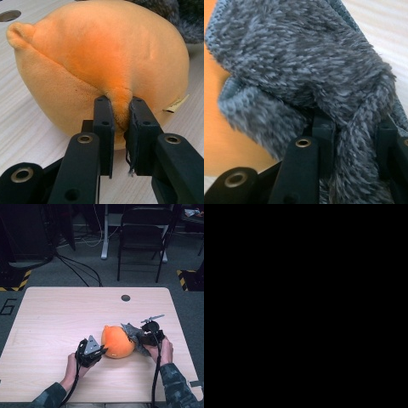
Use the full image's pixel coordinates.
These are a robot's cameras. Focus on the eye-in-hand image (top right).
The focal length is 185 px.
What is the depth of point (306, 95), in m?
0.086
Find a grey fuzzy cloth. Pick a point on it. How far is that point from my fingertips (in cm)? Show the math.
Where the fingertips would meet: at (345, 112), depth ≈ 11.2 cm
Grey fuzzy cloth: at (309, 72), depth ≈ 8.0 cm
Ahead = object depth - fingertip depth = 8.0 - 11.2 = -3.2 cm
Right of the fingertips ≈ -1.8 cm
Down from the fingertips ≈ -1.9 cm
Straight-line distance = √(ahead² + right² + down²) = √((-3.2)² + (-1.8)² + (-1.9)²) = 4.1 cm
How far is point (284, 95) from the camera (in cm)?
8.7
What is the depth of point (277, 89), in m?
0.085
